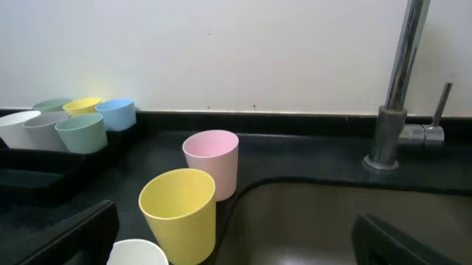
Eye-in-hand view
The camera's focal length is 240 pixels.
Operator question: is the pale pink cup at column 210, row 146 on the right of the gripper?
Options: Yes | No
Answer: No
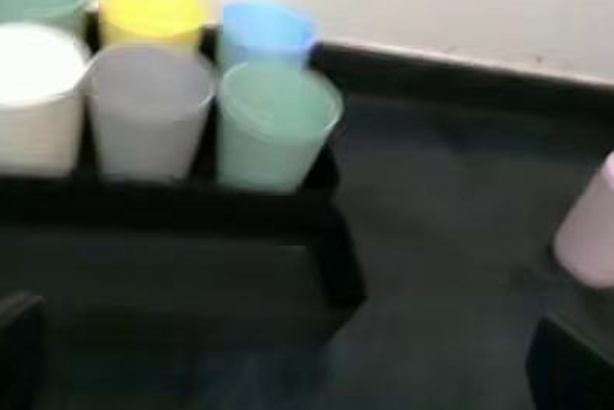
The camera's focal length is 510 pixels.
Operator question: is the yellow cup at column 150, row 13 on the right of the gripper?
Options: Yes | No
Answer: No
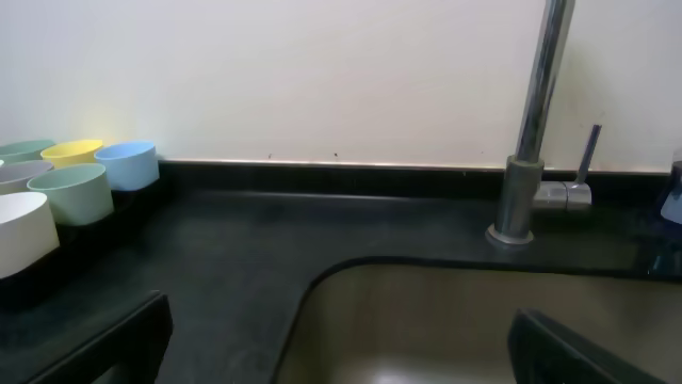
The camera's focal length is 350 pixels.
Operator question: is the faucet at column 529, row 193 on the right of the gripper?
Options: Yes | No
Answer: Yes
